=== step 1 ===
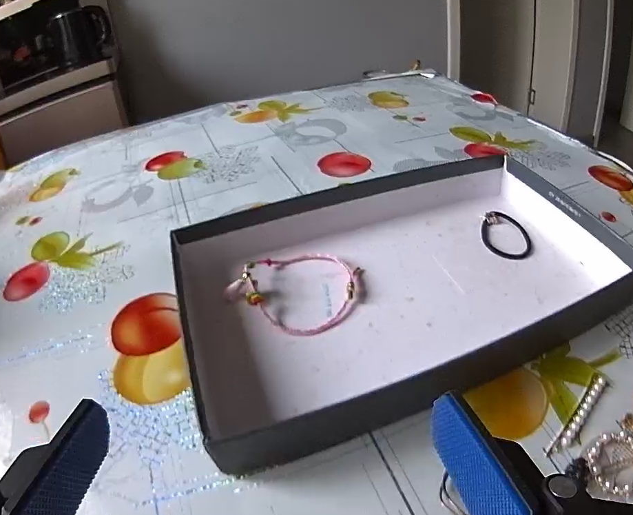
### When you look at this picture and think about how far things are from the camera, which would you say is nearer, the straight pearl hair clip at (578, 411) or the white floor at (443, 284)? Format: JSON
{"estimate": "straight pearl hair clip"}

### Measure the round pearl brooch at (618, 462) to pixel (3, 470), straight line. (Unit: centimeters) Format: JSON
{"estimate_cm": 35.1}

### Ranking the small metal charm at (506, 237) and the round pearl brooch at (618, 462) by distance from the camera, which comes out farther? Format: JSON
{"estimate": "small metal charm"}

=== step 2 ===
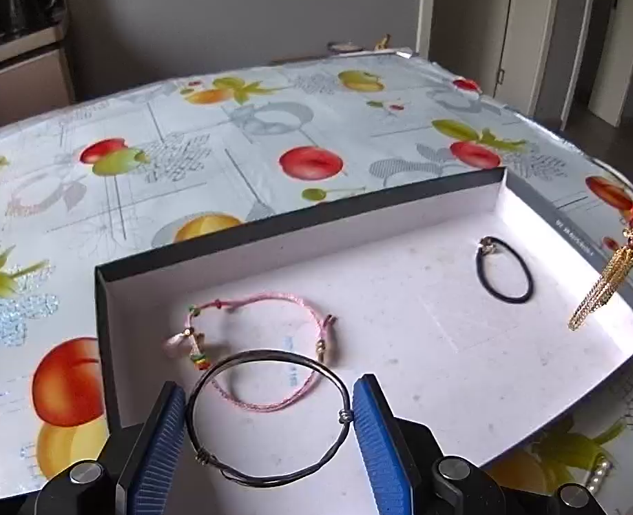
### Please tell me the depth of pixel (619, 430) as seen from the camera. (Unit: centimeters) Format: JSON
{"estimate_cm": 18.5}

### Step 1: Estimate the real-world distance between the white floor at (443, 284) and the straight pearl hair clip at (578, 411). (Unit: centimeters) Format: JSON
{"estimate_cm": 12.4}

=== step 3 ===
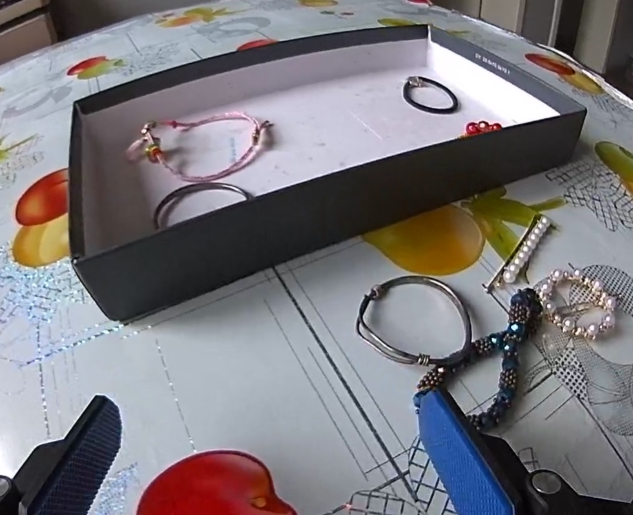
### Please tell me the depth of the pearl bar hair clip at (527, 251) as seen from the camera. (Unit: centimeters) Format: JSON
{"estimate_cm": 18.8}

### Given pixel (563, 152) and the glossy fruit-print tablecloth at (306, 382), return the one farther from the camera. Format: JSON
{"estimate": "pixel (563, 152)"}

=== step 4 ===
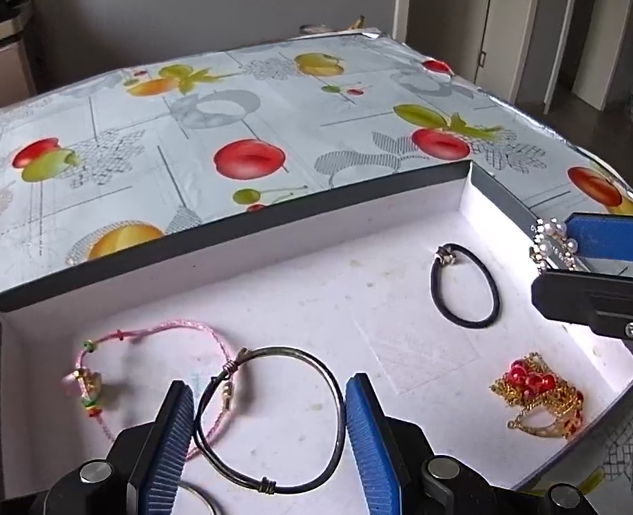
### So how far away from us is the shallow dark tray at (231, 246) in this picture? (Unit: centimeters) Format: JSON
{"estimate_cm": 21.6}

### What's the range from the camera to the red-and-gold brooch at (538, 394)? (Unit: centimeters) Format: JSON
{"estimate_cm": 17.5}

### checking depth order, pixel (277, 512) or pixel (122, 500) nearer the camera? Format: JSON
{"estimate": "pixel (122, 500)"}

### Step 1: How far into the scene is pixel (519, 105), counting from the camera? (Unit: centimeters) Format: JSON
{"estimate_cm": 229.6}

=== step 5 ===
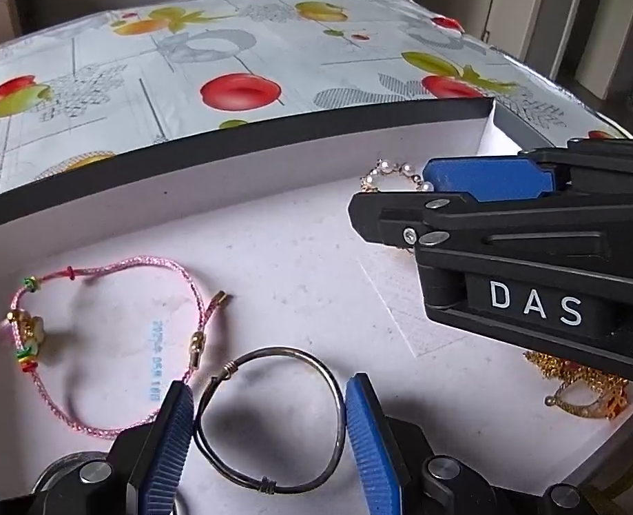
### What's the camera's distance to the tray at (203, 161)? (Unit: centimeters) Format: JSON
{"estimate_cm": 16.9}

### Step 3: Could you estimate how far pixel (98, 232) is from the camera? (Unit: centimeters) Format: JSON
{"estimate_cm": 19.2}

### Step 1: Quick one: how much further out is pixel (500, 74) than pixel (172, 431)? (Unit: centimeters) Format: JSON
{"estimate_cm": 193.3}

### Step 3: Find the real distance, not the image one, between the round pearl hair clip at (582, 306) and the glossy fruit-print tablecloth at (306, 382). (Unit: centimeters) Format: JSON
{"estimate_cm": 13.2}

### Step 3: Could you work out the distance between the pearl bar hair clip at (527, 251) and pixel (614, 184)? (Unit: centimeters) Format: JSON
{"estimate_cm": 12.5}

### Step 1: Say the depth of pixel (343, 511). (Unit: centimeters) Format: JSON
{"estimate_cm": 16.9}

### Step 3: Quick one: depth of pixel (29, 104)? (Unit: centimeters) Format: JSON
{"estimate_cm": 35.3}

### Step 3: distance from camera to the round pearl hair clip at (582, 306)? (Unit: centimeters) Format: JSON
{"estimate_cm": 17.0}

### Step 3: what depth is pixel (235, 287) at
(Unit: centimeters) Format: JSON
{"estimate_cm": 18.1}

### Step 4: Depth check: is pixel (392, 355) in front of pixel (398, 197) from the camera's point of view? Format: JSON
{"estimate": true}

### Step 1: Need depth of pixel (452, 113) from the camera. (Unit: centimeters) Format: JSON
{"estimate_cm": 55.3}

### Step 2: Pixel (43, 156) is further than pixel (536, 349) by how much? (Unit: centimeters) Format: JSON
{"estimate_cm": 16.6}

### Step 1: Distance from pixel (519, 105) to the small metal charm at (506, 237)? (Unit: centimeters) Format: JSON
{"estimate_cm": 245.0}

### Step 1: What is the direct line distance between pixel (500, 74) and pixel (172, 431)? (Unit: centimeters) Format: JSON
{"estimate_cm": 253.4}

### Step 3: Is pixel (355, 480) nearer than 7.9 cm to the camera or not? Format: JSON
{"estimate": false}

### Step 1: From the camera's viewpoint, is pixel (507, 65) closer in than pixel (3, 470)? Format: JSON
{"estimate": false}

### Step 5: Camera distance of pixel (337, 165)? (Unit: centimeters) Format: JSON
{"estimate_cm": 20.1}

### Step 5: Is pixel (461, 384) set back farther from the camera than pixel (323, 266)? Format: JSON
{"estimate": false}

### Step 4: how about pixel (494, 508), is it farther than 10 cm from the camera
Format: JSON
{"estimate": false}

